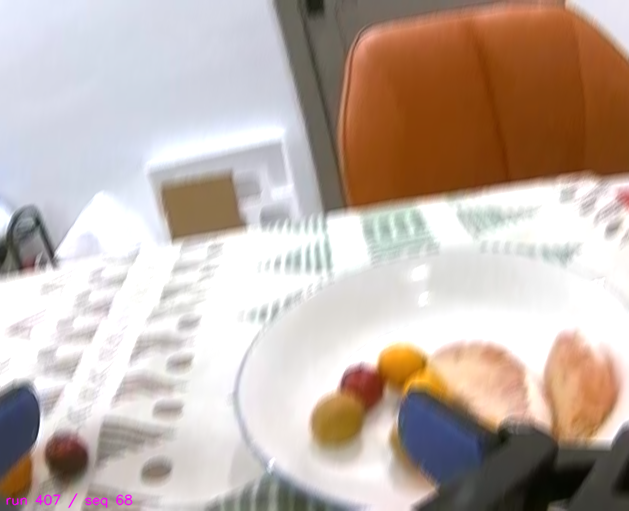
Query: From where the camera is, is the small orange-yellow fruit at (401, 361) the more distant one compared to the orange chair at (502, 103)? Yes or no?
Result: No.
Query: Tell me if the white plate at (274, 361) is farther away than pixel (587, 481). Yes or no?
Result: Yes.
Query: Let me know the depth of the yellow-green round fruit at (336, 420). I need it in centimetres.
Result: 26.2 cm.
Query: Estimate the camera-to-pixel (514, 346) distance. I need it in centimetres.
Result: 30.4 cm.
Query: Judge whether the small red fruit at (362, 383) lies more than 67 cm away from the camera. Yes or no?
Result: No.
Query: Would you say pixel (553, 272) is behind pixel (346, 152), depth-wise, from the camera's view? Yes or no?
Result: No.
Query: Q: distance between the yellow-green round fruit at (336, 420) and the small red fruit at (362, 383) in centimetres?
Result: 2.8 cm.
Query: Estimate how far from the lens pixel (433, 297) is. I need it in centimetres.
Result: 34.3 cm.
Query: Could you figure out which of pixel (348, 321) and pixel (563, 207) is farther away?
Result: Pixel (563, 207).
